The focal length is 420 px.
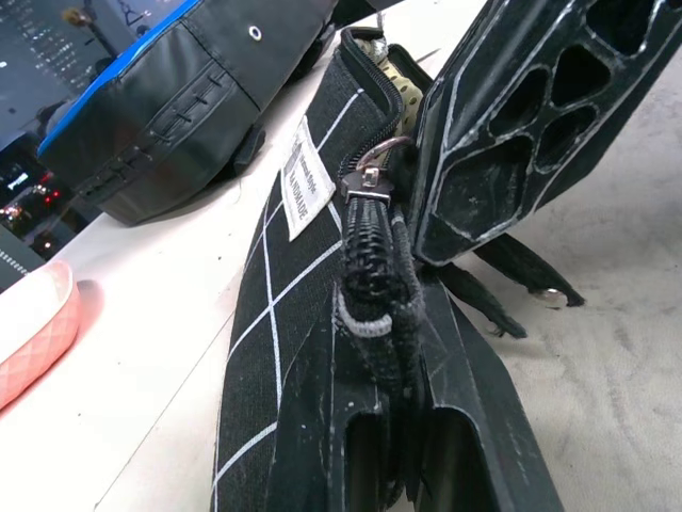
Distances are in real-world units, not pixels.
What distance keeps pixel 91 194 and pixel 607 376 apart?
435 mm

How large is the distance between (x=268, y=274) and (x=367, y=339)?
0.09m

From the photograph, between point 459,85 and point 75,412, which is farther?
point 75,412

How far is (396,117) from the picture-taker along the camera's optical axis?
105mm

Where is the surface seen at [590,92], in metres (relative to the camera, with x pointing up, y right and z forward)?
(0.024, 0.036, 0.060)

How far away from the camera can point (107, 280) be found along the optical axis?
0.36m

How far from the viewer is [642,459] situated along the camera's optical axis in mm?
89

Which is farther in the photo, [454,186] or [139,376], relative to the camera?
[139,376]

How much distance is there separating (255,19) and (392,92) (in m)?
0.33

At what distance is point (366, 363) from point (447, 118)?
41 mm

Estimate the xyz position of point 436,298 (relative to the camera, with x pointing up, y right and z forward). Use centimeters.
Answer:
(-0.7, 1.7, 7.5)

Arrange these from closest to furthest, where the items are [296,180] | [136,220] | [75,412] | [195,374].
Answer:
1. [296,180]
2. [195,374]
3. [75,412]
4. [136,220]

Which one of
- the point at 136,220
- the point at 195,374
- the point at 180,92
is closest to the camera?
the point at 195,374

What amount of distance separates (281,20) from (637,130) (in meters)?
0.35

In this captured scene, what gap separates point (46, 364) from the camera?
27.0cm

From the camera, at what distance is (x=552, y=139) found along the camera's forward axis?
6.5 cm

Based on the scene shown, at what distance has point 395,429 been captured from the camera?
0.06 meters

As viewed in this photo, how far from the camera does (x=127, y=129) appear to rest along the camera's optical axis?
31.3 cm

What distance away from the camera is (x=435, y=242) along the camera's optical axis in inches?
2.90

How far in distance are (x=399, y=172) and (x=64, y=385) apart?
0.27 metres

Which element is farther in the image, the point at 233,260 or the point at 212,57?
the point at 212,57

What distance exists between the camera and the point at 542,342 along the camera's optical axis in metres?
0.12

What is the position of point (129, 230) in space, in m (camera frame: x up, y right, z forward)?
(0.026, -0.218, 0.430)
